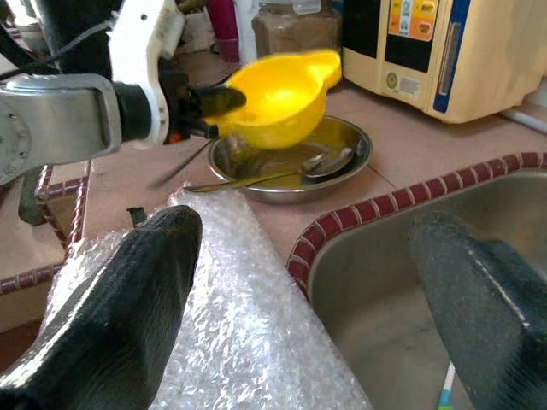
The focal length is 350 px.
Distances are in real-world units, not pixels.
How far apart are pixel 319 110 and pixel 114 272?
0.28 metres

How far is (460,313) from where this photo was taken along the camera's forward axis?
7.5 cm

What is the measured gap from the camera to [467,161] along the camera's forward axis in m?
0.34

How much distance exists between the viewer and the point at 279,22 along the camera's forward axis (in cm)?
45.5

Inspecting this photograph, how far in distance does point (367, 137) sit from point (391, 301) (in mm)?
177

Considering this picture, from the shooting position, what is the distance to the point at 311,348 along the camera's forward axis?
15.8 cm

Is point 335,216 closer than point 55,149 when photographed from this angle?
No

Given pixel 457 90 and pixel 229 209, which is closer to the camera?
pixel 229 209

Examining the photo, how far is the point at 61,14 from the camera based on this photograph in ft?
1.35

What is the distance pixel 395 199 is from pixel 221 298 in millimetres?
192

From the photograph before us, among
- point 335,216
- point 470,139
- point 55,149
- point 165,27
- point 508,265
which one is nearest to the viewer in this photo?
point 508,265

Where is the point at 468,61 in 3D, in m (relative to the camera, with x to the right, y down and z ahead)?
(0.190, -0.133, 0.326)

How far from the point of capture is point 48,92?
20.3 cm

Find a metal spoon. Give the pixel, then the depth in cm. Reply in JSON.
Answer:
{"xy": [321, 164], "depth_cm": 33.9}

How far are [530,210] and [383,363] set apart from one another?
0.704 feet

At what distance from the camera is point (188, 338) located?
0.585ft

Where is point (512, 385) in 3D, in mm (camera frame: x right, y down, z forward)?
(43, 33, 61)

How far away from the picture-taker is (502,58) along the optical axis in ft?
1.09
